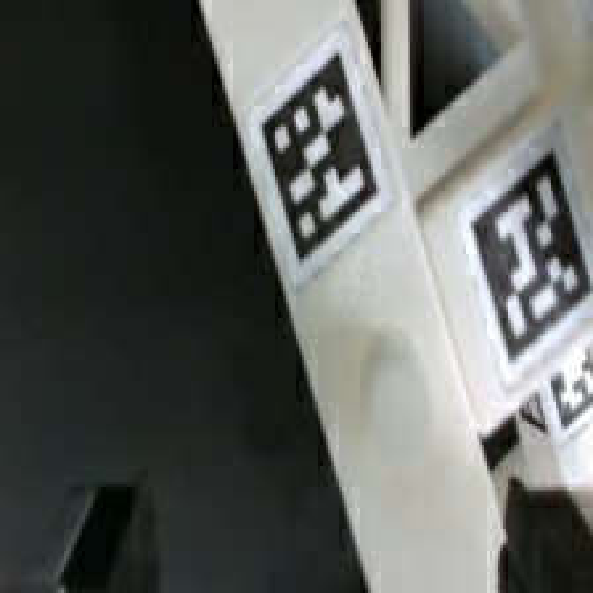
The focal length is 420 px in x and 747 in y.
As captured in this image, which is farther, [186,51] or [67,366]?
[67,366]

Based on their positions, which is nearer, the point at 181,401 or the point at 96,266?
the point at 96,266

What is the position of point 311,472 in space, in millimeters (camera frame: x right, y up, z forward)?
(5, -54, 223)

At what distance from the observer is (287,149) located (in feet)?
0.324

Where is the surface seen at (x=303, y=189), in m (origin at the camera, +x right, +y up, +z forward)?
(0.001, 0.014, 0.099)

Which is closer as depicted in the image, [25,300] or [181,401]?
[25,300]

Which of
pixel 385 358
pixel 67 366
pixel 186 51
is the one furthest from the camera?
pixel 67 366

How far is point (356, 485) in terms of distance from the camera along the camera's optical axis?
0.102 meters

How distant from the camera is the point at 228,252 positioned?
18.4 centimetres

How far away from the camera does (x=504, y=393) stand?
0.098 meters

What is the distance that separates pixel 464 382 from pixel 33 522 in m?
0.204

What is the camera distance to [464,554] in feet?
0.334

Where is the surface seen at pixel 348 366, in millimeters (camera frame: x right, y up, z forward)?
(11, -10, 99)

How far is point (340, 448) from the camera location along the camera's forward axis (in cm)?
10.1

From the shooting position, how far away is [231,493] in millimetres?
218

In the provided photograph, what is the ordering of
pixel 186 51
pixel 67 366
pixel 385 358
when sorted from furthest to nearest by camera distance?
pixel 67 366
pixel 186 51
pixel 385 358

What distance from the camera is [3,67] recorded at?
15.2 cm

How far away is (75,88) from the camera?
15.8cm

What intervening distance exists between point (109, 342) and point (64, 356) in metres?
0.019

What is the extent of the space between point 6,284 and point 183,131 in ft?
0.267

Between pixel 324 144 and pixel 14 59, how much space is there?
125 millimetres

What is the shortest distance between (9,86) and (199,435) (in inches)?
4.45
